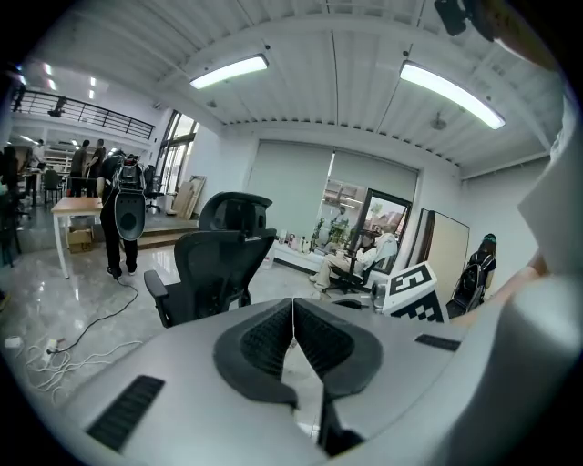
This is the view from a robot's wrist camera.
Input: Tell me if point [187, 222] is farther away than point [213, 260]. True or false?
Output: true
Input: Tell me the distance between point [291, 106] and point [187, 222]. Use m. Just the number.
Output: 3.54
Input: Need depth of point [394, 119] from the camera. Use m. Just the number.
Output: 1.48
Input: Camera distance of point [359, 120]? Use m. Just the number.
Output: 1.86
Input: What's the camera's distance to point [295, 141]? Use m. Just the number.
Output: 2.77
